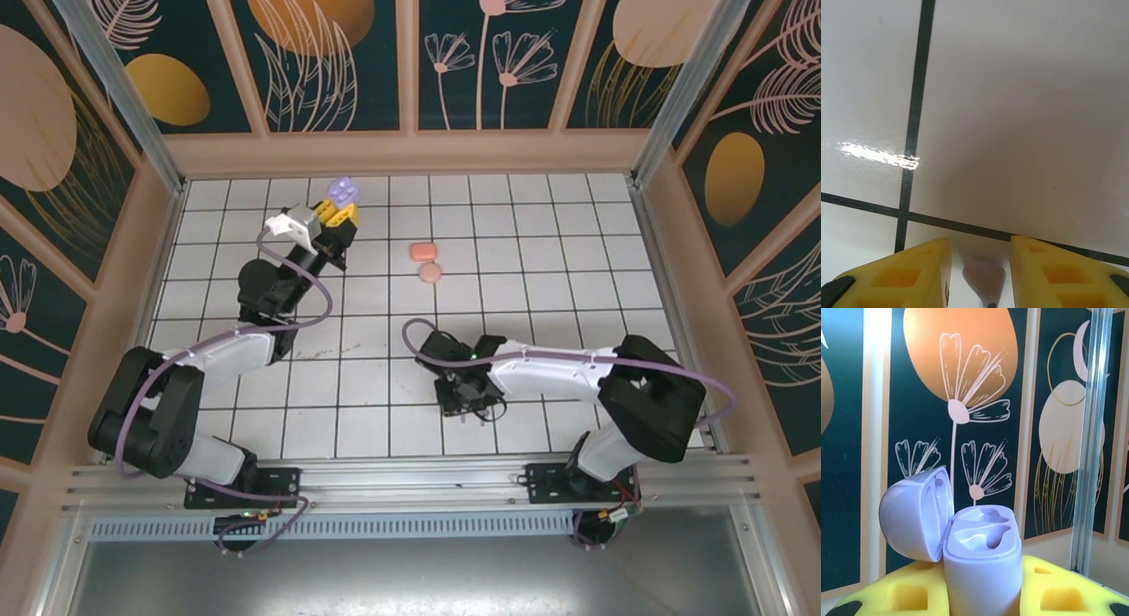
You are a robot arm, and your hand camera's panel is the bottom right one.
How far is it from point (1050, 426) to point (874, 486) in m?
0.457

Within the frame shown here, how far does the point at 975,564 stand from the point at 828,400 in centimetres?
43.3

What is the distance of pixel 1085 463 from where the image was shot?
2.713ft

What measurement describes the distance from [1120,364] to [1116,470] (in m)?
0.286

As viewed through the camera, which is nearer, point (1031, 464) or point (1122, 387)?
point (1031, 464)

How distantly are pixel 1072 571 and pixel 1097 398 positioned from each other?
0.512m

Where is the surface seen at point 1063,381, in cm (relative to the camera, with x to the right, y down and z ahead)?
(23.0, -21.1, 74.6)

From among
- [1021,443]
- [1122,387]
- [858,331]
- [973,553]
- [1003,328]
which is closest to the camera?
[973,553]

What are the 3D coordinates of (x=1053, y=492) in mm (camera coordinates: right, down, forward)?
(211, 83, 772)

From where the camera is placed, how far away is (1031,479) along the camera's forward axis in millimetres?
713

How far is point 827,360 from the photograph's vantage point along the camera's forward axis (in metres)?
0.419

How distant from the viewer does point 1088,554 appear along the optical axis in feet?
2.753

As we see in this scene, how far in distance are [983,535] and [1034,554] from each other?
721 millimetres

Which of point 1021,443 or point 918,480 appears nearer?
point 918,480

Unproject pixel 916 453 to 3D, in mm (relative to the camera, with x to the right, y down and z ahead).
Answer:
(-104, -14, 520)

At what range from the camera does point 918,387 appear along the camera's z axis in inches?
20.01

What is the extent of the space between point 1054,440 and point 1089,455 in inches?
5.61

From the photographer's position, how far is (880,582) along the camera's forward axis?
7.2 centimetres

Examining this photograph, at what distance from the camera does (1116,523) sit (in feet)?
2.558

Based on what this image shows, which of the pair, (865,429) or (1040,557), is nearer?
(865,429)

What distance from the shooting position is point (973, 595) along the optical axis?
0.222 ft

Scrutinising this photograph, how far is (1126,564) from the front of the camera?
0.757 m

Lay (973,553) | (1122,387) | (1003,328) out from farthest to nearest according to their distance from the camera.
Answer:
1. (1122,387)
2. (1003,328)
3. (973,553)
